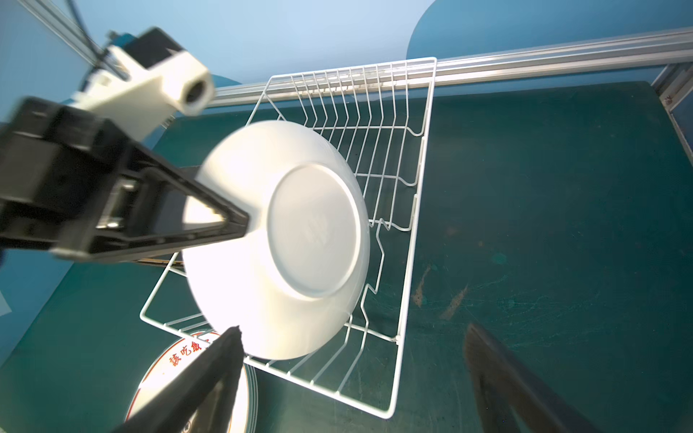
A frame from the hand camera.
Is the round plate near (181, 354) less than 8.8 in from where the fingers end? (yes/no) No.
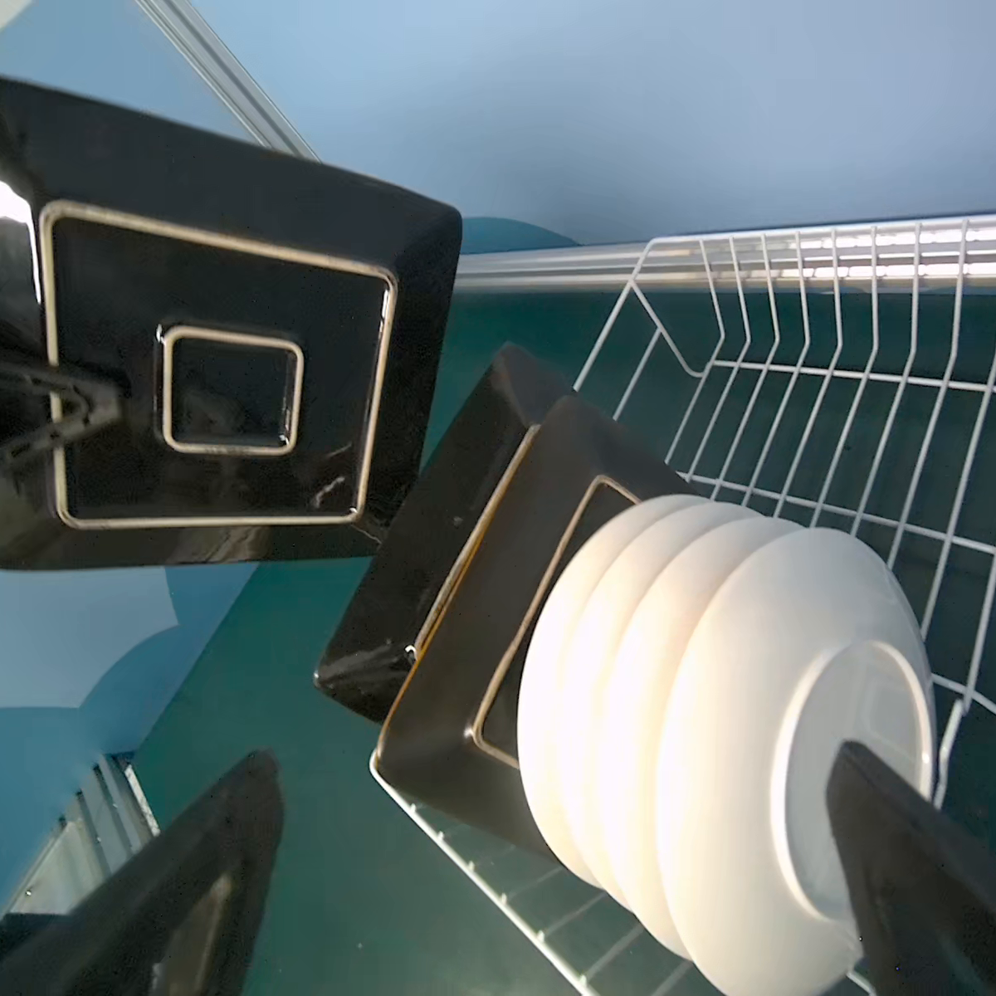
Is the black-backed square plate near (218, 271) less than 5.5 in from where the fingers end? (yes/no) No.
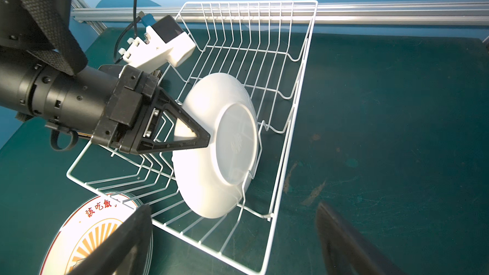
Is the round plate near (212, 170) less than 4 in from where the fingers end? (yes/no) No.
